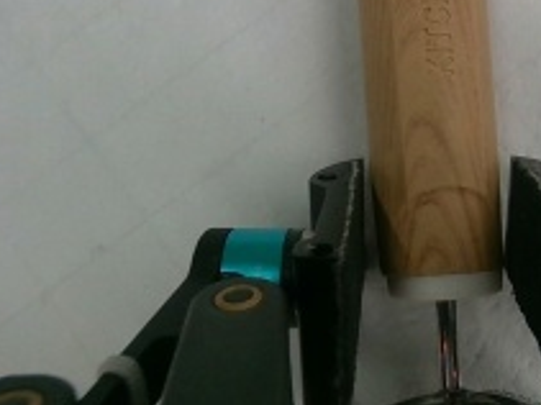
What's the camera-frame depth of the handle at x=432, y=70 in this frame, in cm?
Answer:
8.3 centimeters.
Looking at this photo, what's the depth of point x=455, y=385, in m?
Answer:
0.084 meters.
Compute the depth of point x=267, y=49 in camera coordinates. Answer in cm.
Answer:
11.2 centimeters.
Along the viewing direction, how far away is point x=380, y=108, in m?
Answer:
0.088 meters.
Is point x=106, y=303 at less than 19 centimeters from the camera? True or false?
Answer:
True.
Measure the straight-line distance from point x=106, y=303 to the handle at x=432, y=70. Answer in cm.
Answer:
7.7 centimeters.
